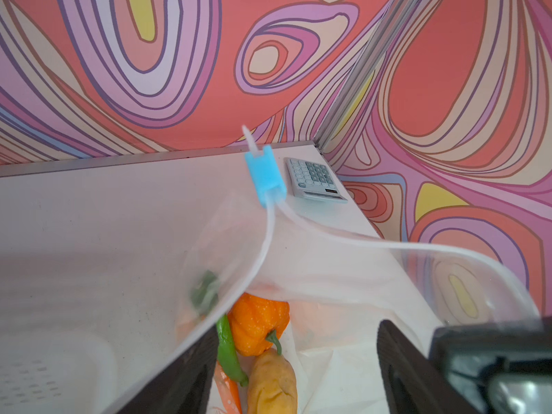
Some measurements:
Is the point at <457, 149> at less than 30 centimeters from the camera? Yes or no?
No.
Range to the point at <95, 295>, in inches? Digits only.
12.1
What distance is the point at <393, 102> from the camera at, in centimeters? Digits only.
52.2
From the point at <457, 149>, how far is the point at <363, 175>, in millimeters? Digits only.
234
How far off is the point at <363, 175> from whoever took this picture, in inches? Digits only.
24.9
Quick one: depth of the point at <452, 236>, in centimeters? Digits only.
47.3
